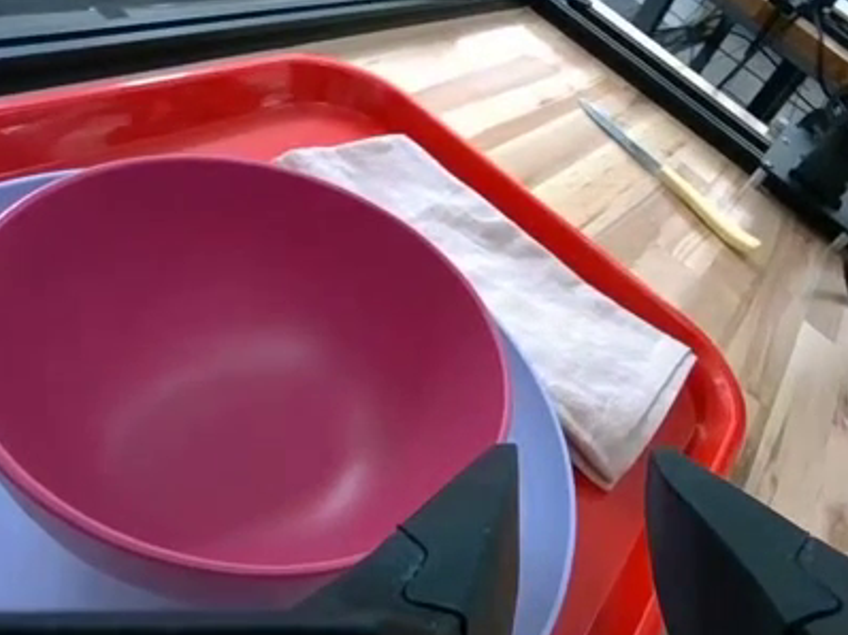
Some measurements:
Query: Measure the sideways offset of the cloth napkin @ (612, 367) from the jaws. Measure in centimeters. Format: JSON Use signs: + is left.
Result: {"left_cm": -3.5}
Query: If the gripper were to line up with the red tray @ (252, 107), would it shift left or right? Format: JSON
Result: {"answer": "left"}
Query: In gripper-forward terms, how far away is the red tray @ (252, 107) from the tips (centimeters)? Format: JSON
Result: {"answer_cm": 32.9}
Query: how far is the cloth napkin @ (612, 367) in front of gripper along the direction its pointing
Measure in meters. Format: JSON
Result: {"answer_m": 0.259}
